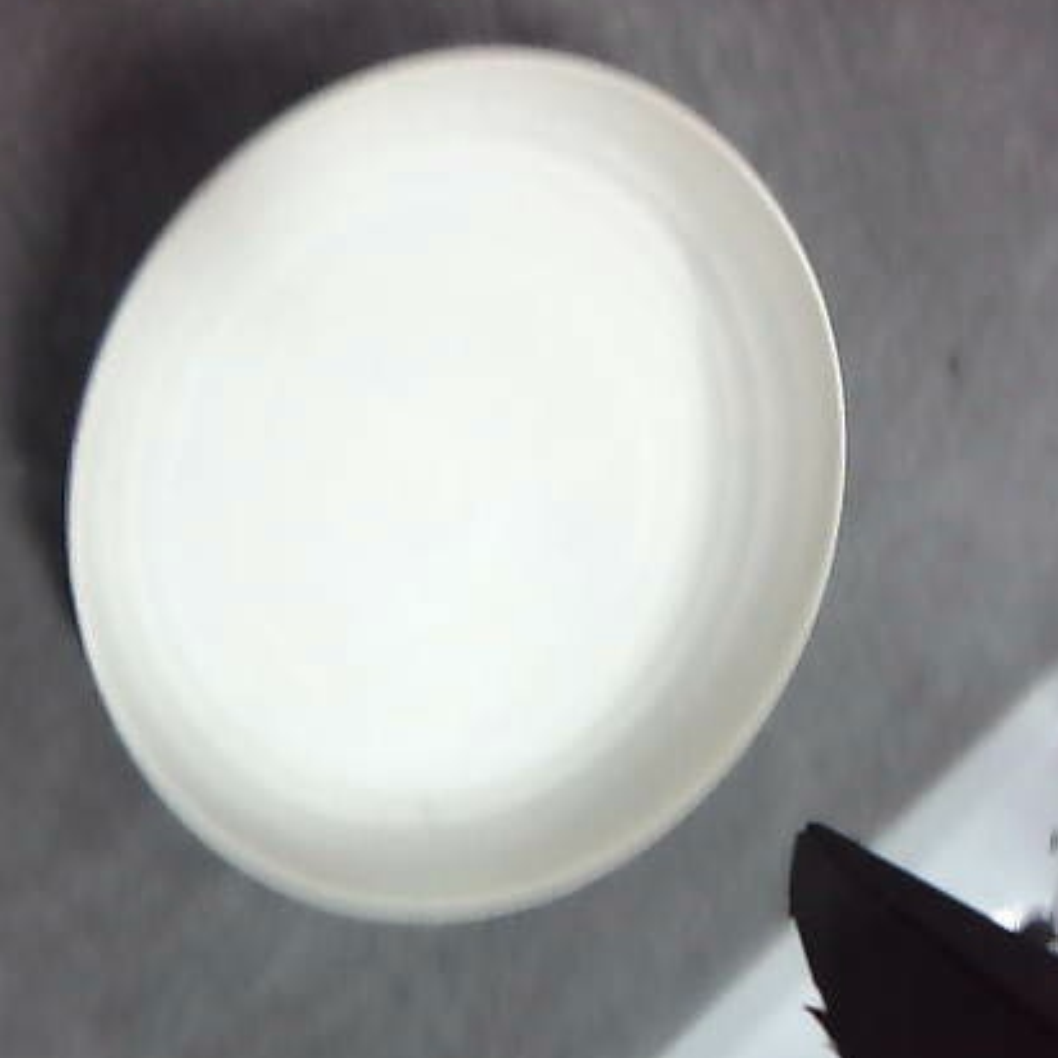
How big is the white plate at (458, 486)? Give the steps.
Actual size ~ 20.2 cm
Opposite edges: (455, 52), (455, 918)
Apparent size = 918 - 52 = 866 px
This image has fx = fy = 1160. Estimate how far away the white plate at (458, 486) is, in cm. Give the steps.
Distance from the camera = focal length * actual size / apparent size = 1160 * 20.2 / 866 = 27.1 cm
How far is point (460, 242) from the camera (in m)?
0.28
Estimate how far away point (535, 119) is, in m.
0.27
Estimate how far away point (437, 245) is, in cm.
27.7
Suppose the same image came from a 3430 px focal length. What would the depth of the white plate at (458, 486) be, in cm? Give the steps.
Distance from the camera = focal length * actual size / apparent size = 3430 * 20.2 / 866 = 80.0 cm
